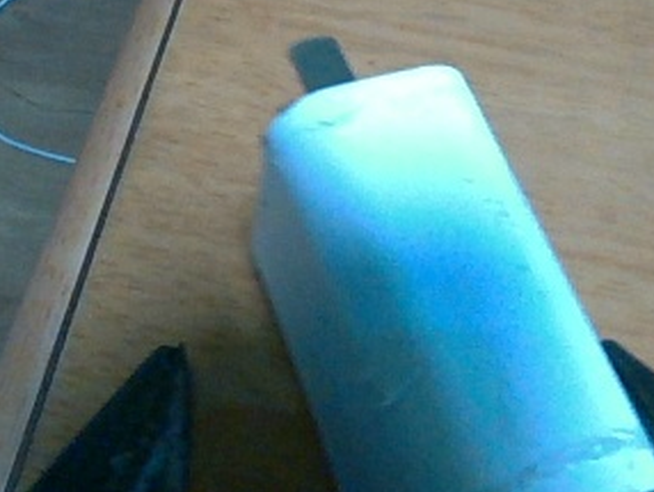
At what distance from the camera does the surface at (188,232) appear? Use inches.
Approximately 5 inches

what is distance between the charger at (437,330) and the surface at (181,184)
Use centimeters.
Approximately 6 centimeters

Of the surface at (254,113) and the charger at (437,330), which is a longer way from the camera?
The surface at (254,113)

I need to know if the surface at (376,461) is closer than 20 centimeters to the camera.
Yes

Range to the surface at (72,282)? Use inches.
Approximately 5 inches

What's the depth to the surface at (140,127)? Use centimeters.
Approximately 14 centimeters

